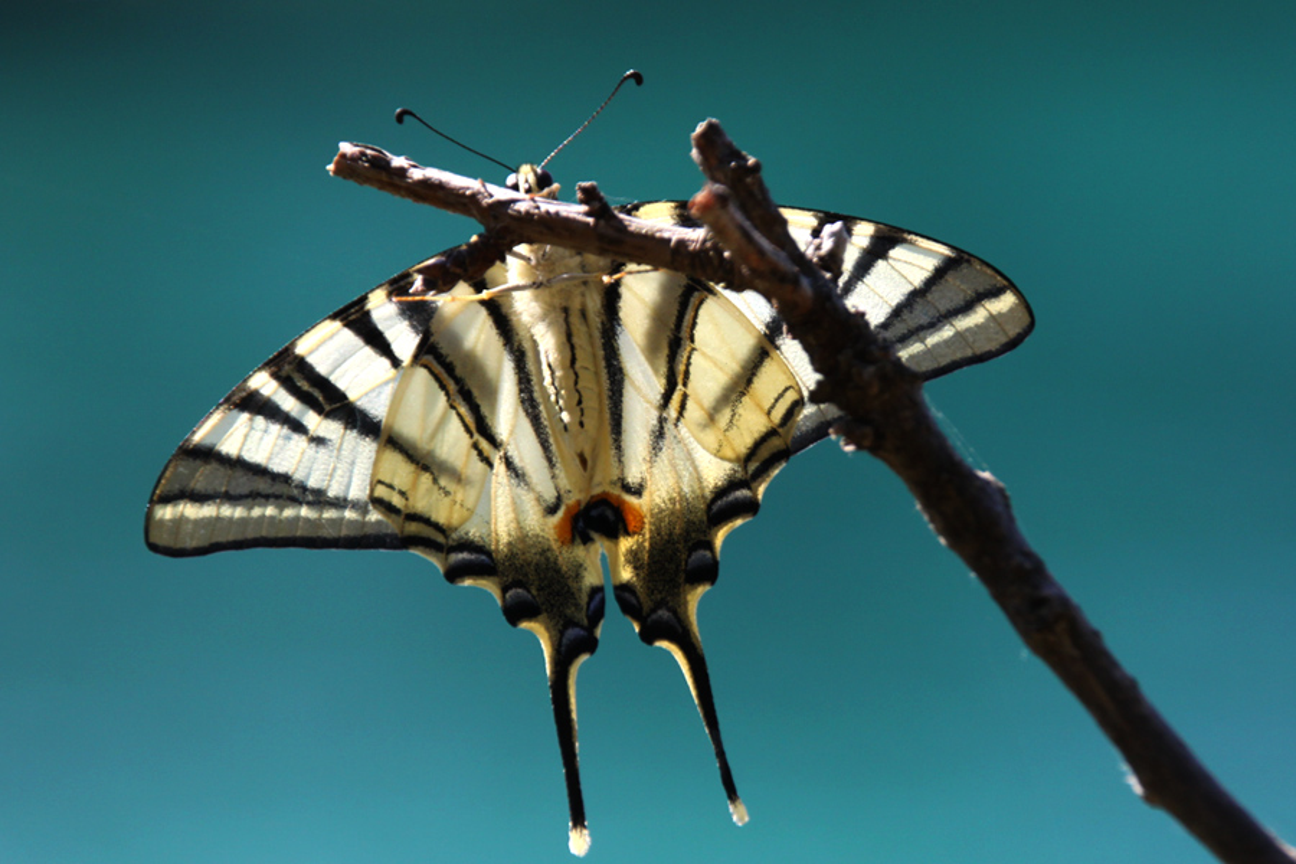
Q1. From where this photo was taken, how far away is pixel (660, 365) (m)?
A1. 0.087 m.

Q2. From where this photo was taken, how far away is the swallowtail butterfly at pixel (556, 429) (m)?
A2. 0.090 m.

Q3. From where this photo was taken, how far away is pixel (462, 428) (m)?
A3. 0.091 m.

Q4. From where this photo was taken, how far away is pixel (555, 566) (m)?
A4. 0.092 m.

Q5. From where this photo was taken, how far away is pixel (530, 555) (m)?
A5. 0.093 m.

